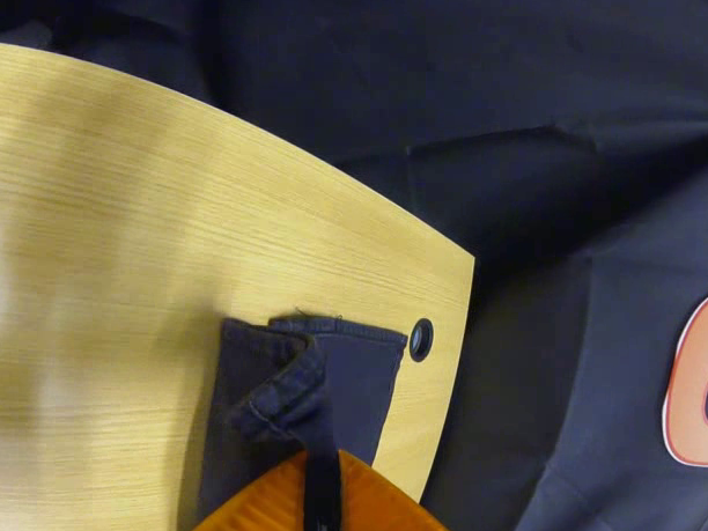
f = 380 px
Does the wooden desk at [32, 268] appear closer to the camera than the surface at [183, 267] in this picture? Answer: yep
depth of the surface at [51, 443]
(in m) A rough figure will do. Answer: roughly 0.13 m
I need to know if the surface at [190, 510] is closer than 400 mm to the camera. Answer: yep
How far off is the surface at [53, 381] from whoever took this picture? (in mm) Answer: roughly 144 mm
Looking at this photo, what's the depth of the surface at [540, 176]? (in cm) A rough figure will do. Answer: roughly 53 cm
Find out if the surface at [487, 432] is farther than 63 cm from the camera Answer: nope
